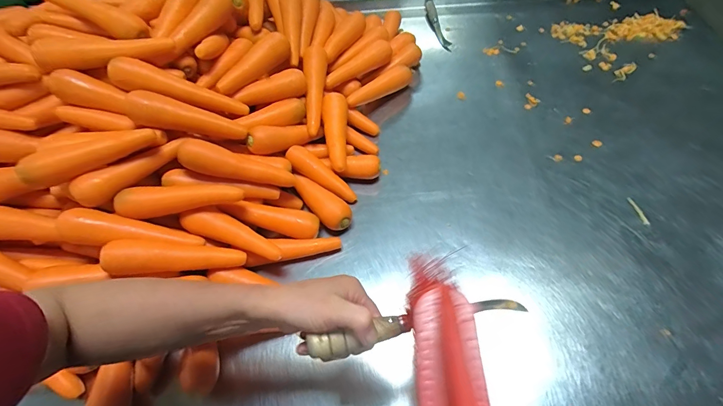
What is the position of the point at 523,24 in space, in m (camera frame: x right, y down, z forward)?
(0.459, -0.506, 1.013)

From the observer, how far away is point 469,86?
0.835 m

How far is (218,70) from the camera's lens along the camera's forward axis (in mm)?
679

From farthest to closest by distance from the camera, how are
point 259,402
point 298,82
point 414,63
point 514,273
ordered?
point 414,63
point 298,82
point 514,273
point 259,402

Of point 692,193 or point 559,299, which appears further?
point 692,193

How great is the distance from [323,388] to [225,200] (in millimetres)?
317

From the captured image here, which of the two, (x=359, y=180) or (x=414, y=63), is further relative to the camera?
(x=414, y=63)

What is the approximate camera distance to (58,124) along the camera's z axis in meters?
0.620

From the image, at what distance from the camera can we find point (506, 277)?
0.541 m

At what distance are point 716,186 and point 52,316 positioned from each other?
3.121 ft

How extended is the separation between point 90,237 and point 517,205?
677 millimetres

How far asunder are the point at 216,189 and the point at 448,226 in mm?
383

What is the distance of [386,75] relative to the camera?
2.698 ft

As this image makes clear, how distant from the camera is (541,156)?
69.7 cm

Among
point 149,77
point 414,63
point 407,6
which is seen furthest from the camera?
point 407,6

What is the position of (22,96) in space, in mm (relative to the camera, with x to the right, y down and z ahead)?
(-575, -181, 607)

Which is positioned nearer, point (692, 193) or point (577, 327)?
point (577, 327)

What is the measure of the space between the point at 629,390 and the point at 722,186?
0.434 meters

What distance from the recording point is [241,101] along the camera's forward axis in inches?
26.64

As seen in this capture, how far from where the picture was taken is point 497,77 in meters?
0.855

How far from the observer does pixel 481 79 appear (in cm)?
85.3

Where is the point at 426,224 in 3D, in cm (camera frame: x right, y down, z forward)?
(11.2, 3.7, 61.4)

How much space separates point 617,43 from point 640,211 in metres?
0.548
